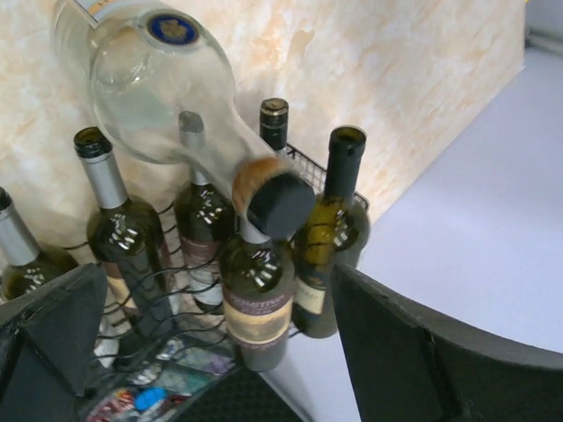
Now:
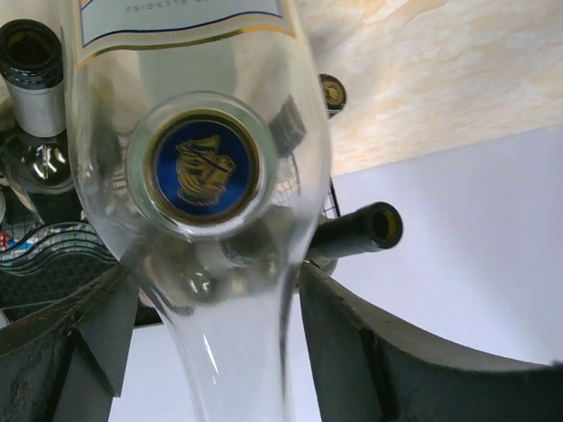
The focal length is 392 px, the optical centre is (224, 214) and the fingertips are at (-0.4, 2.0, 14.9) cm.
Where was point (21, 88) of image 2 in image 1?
[92, 159]
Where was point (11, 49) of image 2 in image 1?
[82, 138]
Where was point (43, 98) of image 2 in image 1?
[105, 165]
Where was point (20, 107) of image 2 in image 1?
[96, 183]
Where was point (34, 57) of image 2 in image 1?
[94, 136]
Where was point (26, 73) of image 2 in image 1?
[92, 146]
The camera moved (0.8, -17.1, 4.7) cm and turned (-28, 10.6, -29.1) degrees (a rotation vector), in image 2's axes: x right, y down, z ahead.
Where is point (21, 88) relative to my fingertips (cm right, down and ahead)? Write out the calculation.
In image 1: (92, 159)
Lens distortion: small
With the camera's turn undone = (92, 159) rotated by (28, -10.6, 29.1) degrees = (77, -191)
Shift in y = -191 - 88 = -279 px
Pixels from centre = -191 - 214 = -405 px
Depth = (focal length × move down - pixels from centre × move ahead) / shift = (392 × (-17.1) - (-405) × 4.7) / (-279) = (-6703.2 - (-1903.5)) / (-279) = -4799.7 / (-279) = 17.2 cm
Right of the camera ≈ -9.1 cm
Down from the camera ≈ -5.6 cm
Offset = (right, down, depth) - fingertips = (-9.1, -5.6, 17.2) - (-0.4, 2.0, 14.9) = (-8.7, -7.6, 2.3) cm
Would the fingertips close on that exact spot? no
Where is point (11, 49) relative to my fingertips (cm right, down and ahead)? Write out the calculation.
In image 1: (82, 138)
Lens distortion: small
With the camera's turn undone = (82, 138) rotated by (28, -10.6, 29.1) degrees = (74, -238)
Shift in y = -238 - 49 = -287 px
Pixels from centre = -238 - 214 = -452 px
Depth = (focal length × move down - pixels from centre × move ahead) / shift = (392 × (-17.1) - (-452) × 4.7) / (-287) = (-6703.2 - (-2124.4)) / (-287) = -4578.8 / (-287) = 16.0 cm
Right of the camera ≈ -8.9 cm
Down from the camera ≈ -6.9 cm
Offset = (right, down, depth) - fingertips = (-8.9, -6.9, 16.0) - (-0.4, 2.0, 14.9) = (-8.5, -8.9, 1.1) cm
Would the fingertips close on that exact spot? no
